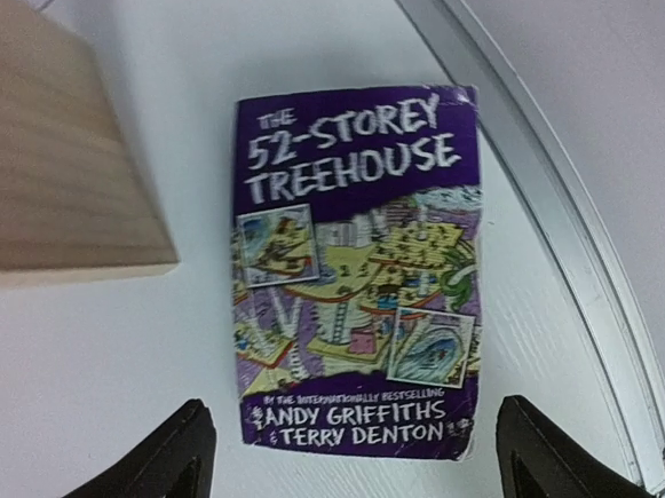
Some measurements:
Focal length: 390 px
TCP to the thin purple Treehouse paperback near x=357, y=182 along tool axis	0.13 meters
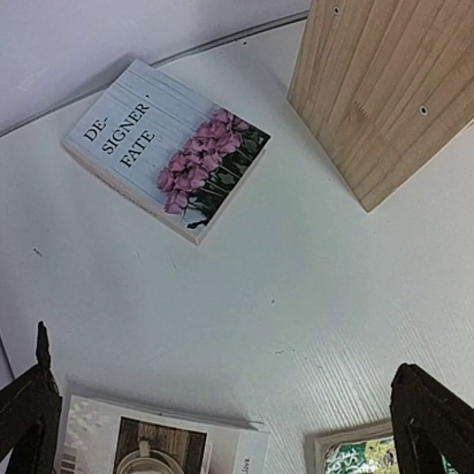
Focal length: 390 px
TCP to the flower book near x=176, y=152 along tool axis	0.38 meters
